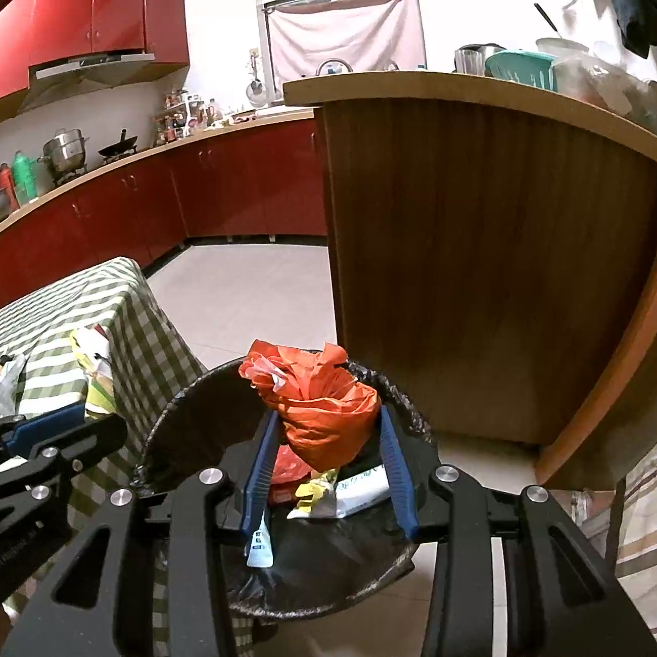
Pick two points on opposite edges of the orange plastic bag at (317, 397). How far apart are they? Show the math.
True size ≈ 5.3 cm
Endpoints: (282, 346), (357, 453)
Size in the image = √((357 − 282)² + (453 − 346)²) = 131 px
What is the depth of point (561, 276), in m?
0.35
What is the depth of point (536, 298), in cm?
39.5
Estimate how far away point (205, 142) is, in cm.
139.8
